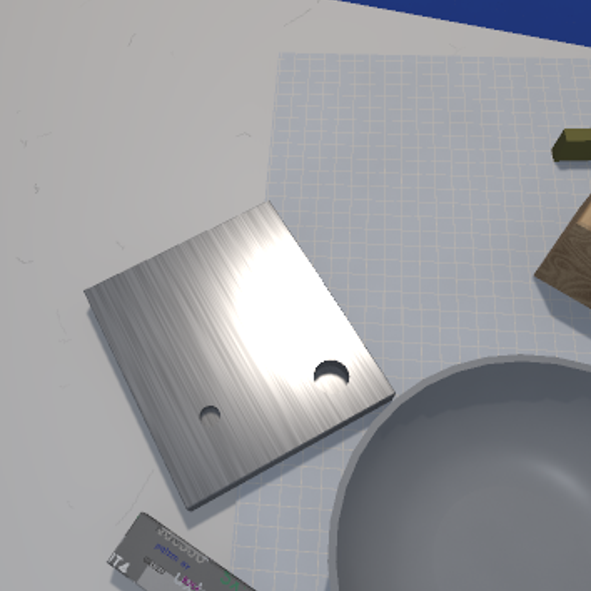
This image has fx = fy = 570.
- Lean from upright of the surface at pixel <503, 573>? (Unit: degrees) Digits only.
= 90
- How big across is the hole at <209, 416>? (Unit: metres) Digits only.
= 0.010
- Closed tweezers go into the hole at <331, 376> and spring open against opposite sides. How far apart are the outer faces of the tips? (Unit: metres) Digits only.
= 0.016
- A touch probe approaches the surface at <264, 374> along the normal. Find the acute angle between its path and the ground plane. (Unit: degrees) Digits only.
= 90
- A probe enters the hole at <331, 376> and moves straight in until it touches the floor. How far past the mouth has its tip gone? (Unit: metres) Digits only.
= 0.009
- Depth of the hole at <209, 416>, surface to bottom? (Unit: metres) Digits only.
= 0.005
